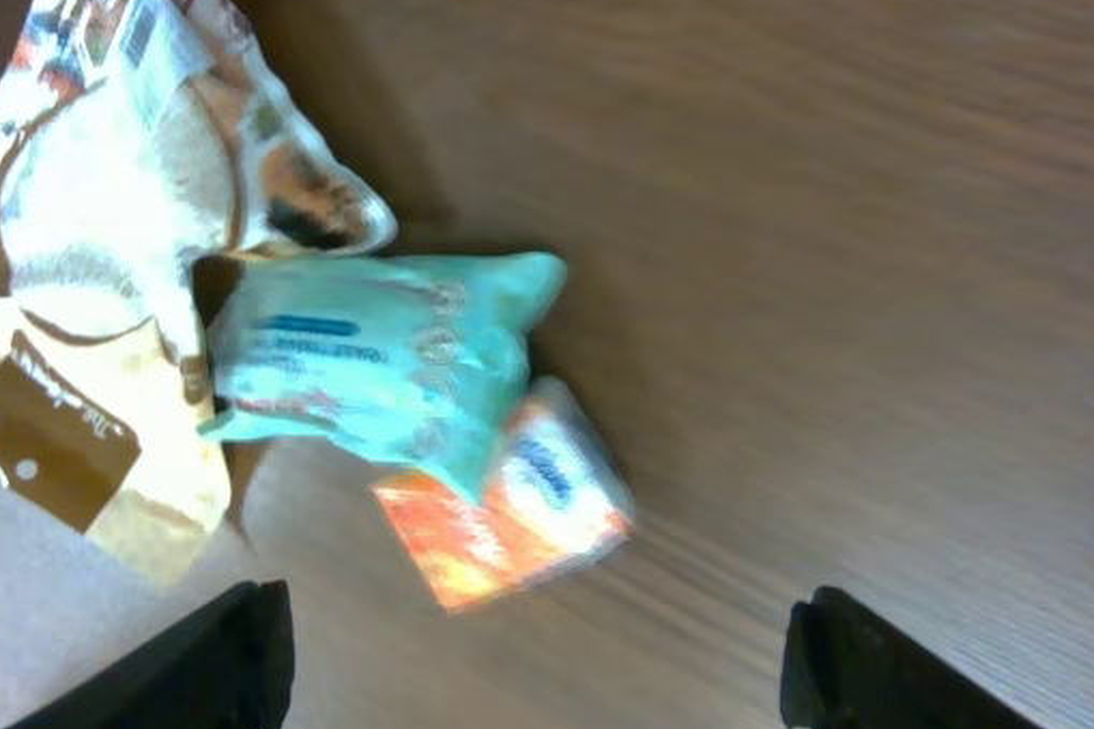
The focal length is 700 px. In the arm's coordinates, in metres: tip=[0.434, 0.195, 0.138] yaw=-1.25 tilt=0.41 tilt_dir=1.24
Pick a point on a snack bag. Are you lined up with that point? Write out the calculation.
Snack bag: at (549, 521)
Spot straight below the gripper: (672, 401)
Error right in the picture ≈ -0.034 m
Error up in the picture ≈ -0.037 m
Picture right, in the arm's axes = (cos(yaw), sin(yaw)) = (cos(-1.25), sin(-1.25)) = (0.315, -0.949)
Picture up, in the arm's axes = (-sin(yaw), cos(yaw)) = (0.949, 0.315)
Move = error right × picture right + error up × picture up = -0.034 × (0.315, -0.949) + (-0.037) × (0.949, 0.315) = (-0.046, 0.021) m
Target = tip + move = (0.434, 0.195) + (-0.046, 0.021) = (0.388, 0.216) m
Length of the move = √((-0.046)² + 0.021²) = 0.051 m
Lined up (within 0.02 m)? 0.051 ≥ 0.02, so no
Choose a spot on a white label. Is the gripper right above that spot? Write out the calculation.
White label: at (157, 41)
Spot straight below the gripper: (672, 401)
Error right in the picture ≈ -0.177 m
Error up in the picture ≈ 0.119 m
Picture right, in the arm's axes = (cos(yaw), sin(yaw)) = (cos(-1.25), sin(-1.25)) = (0.315, -0.949)
Picture up, in the arm's axes = (-sin(yaw), cos(yaw)) = (0.949, 0.315)
Move = error right × picture right + error up × picture up = -0.177 × (0.315, -0.949) + 0.119 × (0.949, 0.315) = (0.057, 0.205) m
Target = tip + move = (0.434, 0.195) + (0.057, 0.205) = (0.491, 0.400) m
Length of the move = √(0.057² + 0.205²) = 0.213 m
Lined up (within 0.02 m)? 0.213 ≥ 0.02, so no
